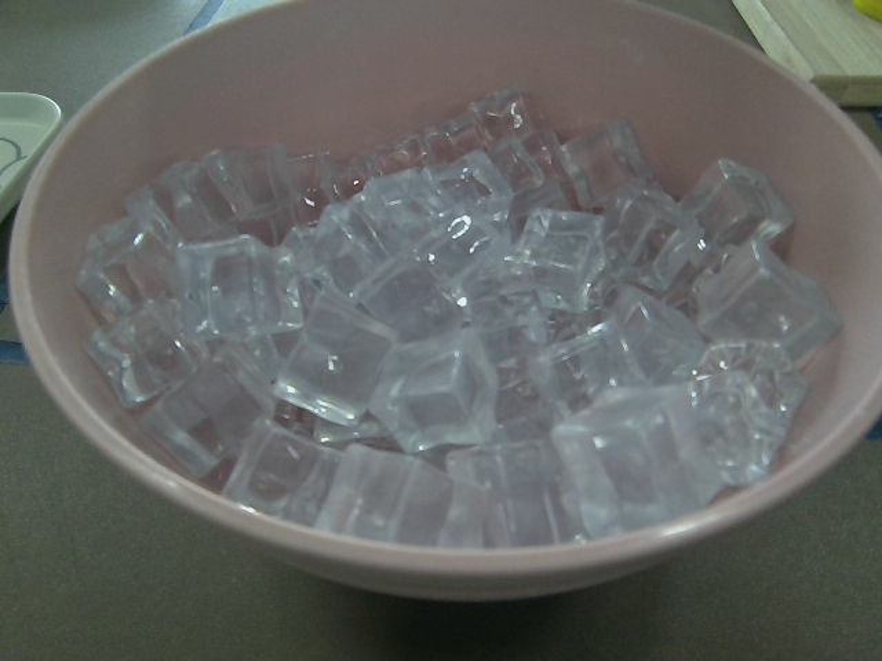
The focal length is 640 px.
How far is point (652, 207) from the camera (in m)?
0.194
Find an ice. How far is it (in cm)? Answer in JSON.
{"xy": [433, 398], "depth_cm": 15.3}
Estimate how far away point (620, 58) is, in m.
0.205
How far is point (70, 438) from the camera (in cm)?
21.6
